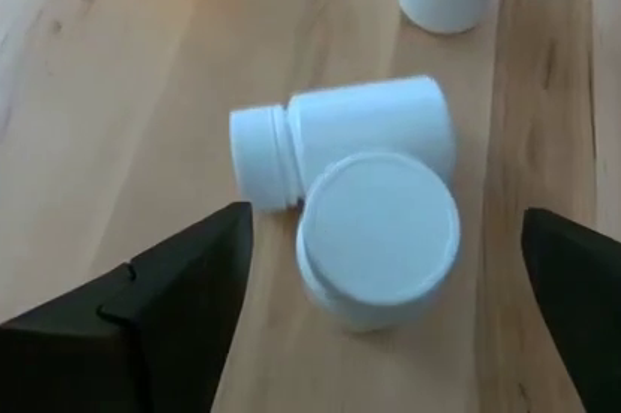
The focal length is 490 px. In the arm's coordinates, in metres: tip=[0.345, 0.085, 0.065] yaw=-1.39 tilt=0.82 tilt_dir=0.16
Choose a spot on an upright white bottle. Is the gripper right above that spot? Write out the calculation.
Upright white bottle: pixel (379, 246)
Spot straight below the gripper: (396, 232)
Gap right in the image: about -0.005 m
Gap up in the image: about -0.004 m
Image right, in the arm's axes = (cos(yaw), sin(yaw)) = (cos(-1.39), sin(-1.39)) = (0.180, -0.984)
Image up, in the arm's axes = (-sin(yaw), cos(yaw)) = (0.984, 0.180)
Move = gap right * image right + gap up * image up = -0.005 * (0.180, -0.984) + (-0.004) * (0.984, 0.180) = (-0.005, 0.004) m
Goal = tip + move = (0.345, 0.085) + (-0.005, 0.004) = (0.340, 0.089) m
Length of the move = sqrt((-0.005)^2 + 0.004^2) = 0.006 m
Lined up (within 0.02 m)? 0.006 < 0.02, so yes
